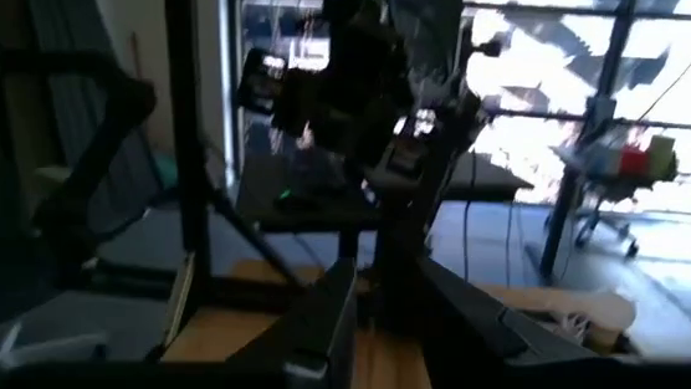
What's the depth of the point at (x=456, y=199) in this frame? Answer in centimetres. 103.1cm.
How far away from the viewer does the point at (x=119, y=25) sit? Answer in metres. 3.223m.
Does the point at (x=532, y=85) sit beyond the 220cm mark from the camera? Yes.
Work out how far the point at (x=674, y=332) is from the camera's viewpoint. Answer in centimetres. 206.9cm.
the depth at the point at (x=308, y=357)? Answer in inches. 2.2in.
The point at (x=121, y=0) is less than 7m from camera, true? Yes.
